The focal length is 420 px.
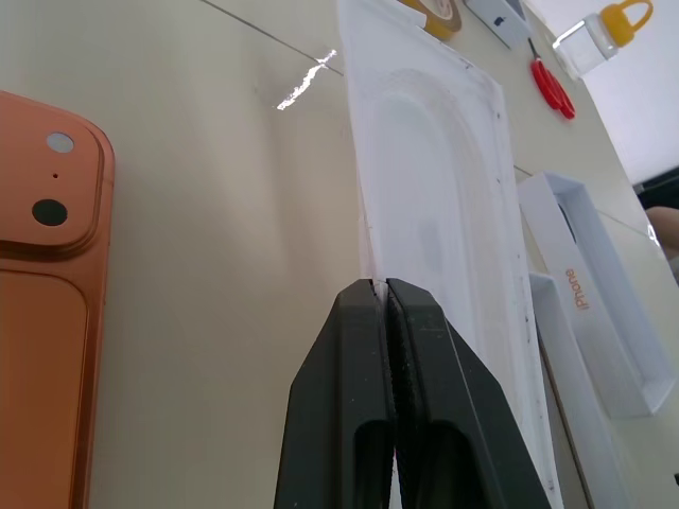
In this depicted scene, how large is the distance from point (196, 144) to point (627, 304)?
1.226 ft

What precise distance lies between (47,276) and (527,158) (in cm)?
38.7

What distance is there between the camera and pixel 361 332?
0.070 m

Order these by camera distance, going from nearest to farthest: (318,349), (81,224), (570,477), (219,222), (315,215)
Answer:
1. (318,349)
2. (81,224)
3. (219,222)
4. (315,215)
5. (570,477)

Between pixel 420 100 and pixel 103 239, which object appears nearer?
pixel 103 239

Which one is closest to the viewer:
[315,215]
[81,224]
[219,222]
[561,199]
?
[81,224]

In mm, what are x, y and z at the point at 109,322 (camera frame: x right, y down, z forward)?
(-59, 17, 106)

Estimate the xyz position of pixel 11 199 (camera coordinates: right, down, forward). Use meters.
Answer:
(-0.076, -0.013, 0.096)

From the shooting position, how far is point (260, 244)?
146mm

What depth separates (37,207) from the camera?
9.9 cm

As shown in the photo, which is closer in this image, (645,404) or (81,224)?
(81,224)

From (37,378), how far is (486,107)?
0.549 feet

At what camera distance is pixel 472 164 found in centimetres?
15.7

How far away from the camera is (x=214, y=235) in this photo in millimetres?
136

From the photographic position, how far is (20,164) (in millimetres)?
100

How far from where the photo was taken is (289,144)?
177 millimetres

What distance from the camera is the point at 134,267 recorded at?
115mm

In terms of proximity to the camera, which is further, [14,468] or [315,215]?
[315,215]

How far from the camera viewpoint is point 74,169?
0.108 metres

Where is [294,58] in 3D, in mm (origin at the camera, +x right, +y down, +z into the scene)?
(-22, -97, 204)

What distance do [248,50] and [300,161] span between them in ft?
0.188

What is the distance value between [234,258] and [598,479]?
238 millimetres

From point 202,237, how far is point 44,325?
0.166 ft
